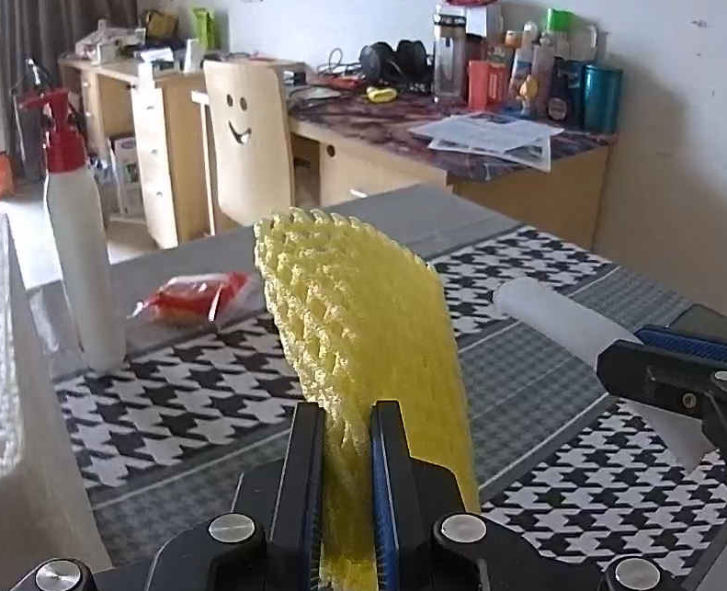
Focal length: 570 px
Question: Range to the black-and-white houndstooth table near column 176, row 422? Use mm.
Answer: 343mm

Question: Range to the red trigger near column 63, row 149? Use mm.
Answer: 319mm

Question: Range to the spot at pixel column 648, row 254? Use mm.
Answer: 1182mm

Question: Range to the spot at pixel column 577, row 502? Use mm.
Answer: 293mm

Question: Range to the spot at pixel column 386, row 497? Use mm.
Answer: 92mm

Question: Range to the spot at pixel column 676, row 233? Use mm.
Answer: 1110mm

